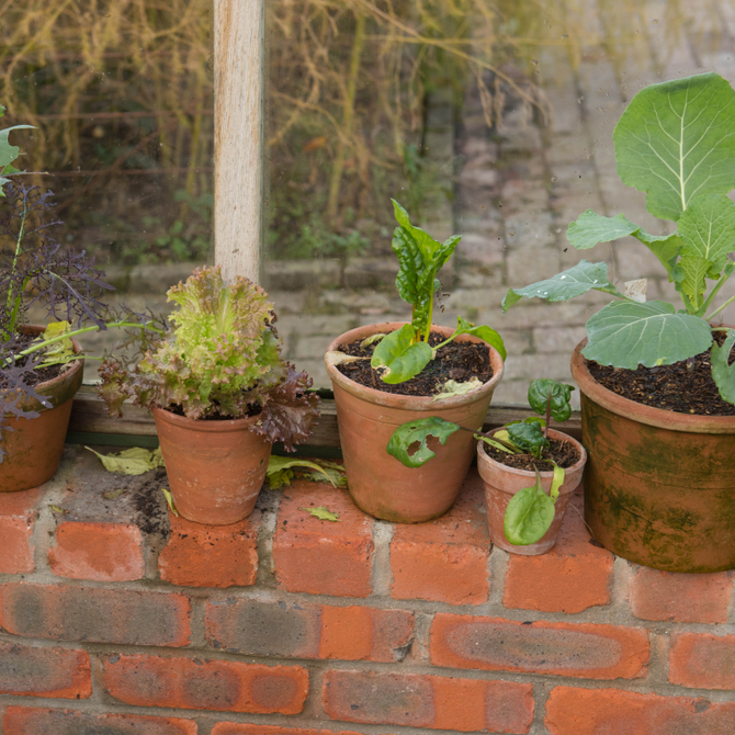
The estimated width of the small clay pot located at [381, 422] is 20 cm.
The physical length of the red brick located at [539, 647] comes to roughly 22 cm.
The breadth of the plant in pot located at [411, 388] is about 16 cm.
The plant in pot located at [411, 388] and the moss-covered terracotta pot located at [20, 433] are 39 cm apart.
